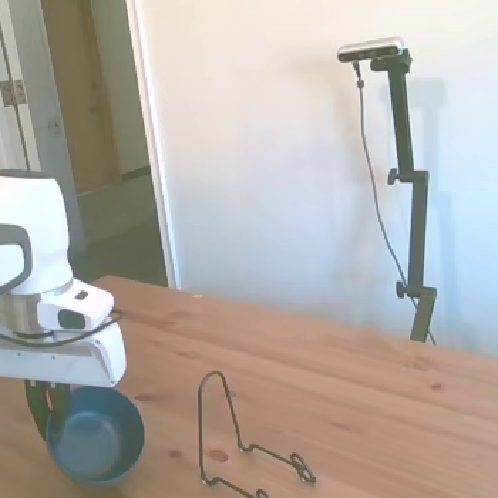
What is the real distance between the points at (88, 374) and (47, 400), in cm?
7.8
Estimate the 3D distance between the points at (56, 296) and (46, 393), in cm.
14.0
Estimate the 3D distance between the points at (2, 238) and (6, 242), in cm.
0.6
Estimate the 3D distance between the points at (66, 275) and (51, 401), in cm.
16.8
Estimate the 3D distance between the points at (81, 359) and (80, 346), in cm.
1.5
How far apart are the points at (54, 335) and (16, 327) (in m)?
0.04
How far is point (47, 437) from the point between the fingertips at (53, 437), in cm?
1.3
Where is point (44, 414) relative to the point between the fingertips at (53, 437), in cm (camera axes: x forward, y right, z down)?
-2.0, -0.6, -3.6
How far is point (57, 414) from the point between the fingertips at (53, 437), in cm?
4.7
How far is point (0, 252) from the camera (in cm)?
55.7
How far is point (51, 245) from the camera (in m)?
0.62
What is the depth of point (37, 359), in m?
0.67
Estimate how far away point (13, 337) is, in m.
0.67
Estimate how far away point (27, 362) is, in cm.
67.1
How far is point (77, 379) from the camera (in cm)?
66.0
